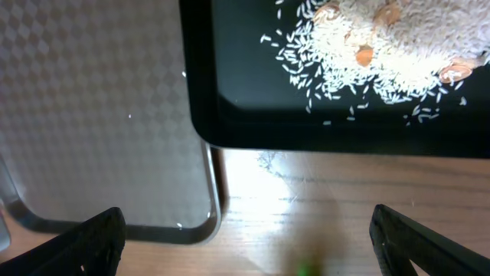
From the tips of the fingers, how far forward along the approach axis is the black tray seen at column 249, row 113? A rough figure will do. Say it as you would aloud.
one hundred forty-two millimetres
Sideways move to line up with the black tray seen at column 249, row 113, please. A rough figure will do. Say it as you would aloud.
right five millimetres
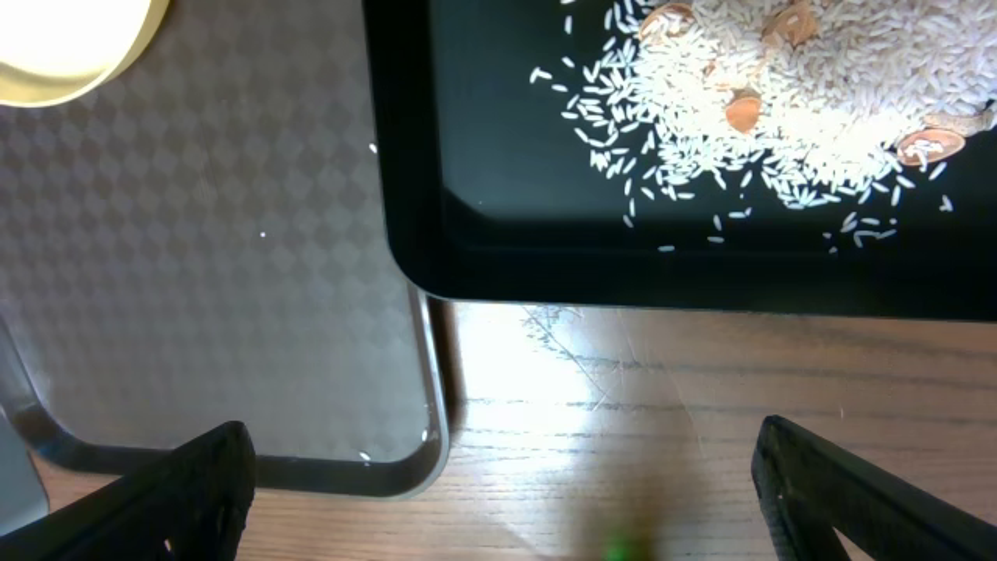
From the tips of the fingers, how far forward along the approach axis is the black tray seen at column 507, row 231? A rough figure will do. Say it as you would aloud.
one hundred forty millimetres
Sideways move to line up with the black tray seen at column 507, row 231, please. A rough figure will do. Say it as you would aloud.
right five millimetres
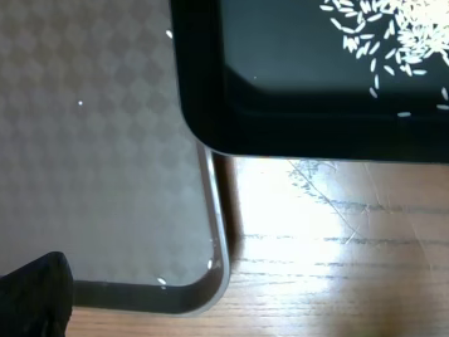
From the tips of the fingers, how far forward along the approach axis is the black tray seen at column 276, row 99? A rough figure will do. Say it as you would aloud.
one hundred forty-two millimetres
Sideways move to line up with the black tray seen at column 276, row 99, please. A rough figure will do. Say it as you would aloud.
right five millimetres
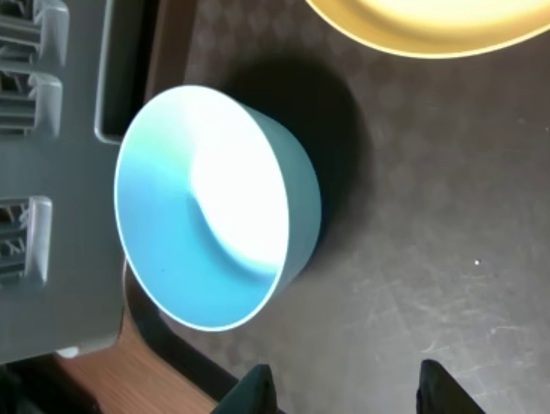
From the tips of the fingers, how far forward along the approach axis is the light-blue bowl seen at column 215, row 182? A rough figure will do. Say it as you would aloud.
one hundred ninety-nine millimetres
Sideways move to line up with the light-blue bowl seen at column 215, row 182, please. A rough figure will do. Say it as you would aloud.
left seventy-three millimetres
